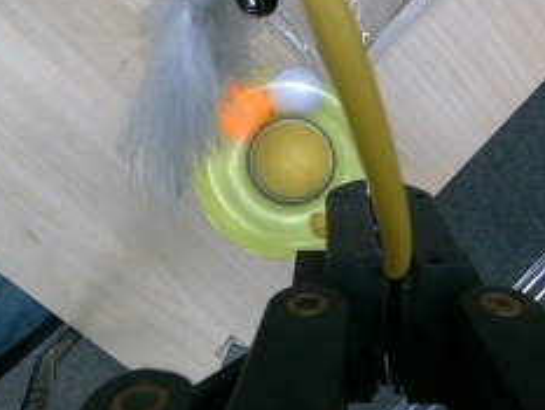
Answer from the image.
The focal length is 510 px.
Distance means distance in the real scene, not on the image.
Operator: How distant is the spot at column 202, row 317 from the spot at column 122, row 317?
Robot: 2.2 inches
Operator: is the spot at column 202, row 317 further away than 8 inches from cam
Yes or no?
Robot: yes
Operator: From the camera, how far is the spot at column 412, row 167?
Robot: 15.3 inches
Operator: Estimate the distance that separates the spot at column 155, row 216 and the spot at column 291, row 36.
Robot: 6.3 inches
